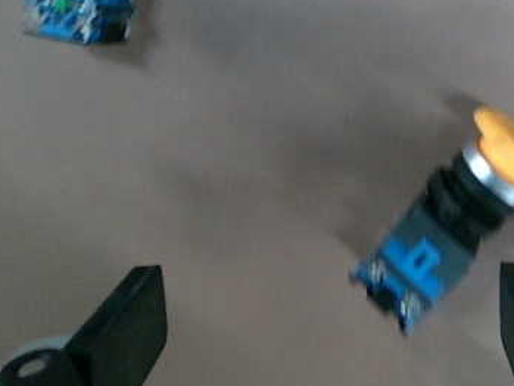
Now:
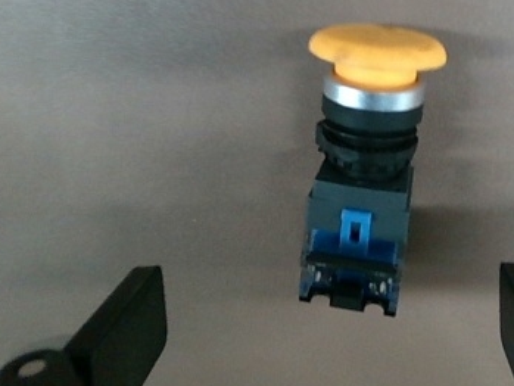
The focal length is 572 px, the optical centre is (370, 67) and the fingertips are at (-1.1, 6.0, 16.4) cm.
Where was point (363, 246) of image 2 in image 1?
[419, 274]
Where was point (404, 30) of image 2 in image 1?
out of view
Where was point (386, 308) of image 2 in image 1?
[402, 328]
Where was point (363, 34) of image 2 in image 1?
out of view
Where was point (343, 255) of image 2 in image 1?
[401, 269]
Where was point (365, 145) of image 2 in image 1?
[468, 207]
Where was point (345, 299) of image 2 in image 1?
[376, 303]
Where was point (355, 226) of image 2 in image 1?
[423, 255]
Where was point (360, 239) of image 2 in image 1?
[420, 267]
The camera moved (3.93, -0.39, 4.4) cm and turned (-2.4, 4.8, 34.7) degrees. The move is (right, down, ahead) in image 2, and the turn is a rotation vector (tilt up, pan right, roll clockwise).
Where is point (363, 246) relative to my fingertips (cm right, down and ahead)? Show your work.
Match in image 1: (419, 274)
Lens distortion: small
Without the rotation = (419, 274) rotated by (2.4, -4.8, -34.7) degrees = (473, 197)
Parallax in x = 473 - 363 = 110 px
Pixels from centre = 473 - 370 = 103 px
Depth = (focal length * move right - pixels from centre * move ahead) / parallax = (572 * 3.93 - 103 * 4.4) / 110 = (2247.96 - 453.2) / 110 = 1794.76 / 110 = 16.3 cm
Right of the camera = (x - centre x) * depth / focal length = (363 - 370) * 16.3 / 572 = -0.2 cm
Down from the camera = (y - centre y) * depth / focal length = (246 - 67) * 16.3 / 572 = 5.1 cm
From the fingertips = (right, down, depth) - fingertips = (-0.2, 5.1, 16.3) - (-1.1, 6.0, 16.4) = (0.9, -0.9, -0.1) cm
Would closing now pinch that exact spot? yes
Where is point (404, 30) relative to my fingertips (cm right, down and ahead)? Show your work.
Match in image 1: out of view, so can't triangulate
Depth by eye ≈ 17.4 cm
Right of the camera = (x - centre x) * depth / focal length = (404 - 370) * 17.4 / 572 = 1.0 cm
Down from the camera = (y - centre y) * depth / focal length = (30 - 67) * 17.4 / 572 = -1.1 cm
From the fingertips = (right, down, depth) - fingertips = (1.0, -1.1, 17.4) - (-1.1, 6.0, 16.4) = (2.1, -7.1, 1.0) cm
Would closing now pinch that exact spot? no
